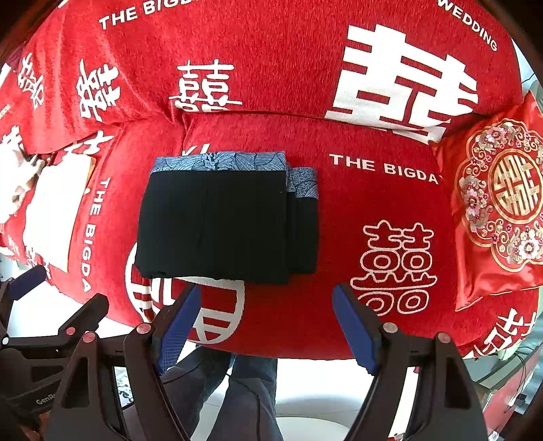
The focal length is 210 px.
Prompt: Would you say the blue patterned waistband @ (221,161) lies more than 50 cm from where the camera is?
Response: No.

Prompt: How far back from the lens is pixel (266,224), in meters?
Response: 0.287 m.

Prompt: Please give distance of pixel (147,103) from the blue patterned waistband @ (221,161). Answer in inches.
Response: 11.8 in.

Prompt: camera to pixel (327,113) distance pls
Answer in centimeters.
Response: 38.3 cm.

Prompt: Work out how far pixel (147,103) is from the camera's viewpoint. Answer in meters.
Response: 0.376 m.

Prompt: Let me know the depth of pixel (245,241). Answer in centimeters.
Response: 28.5 cm.

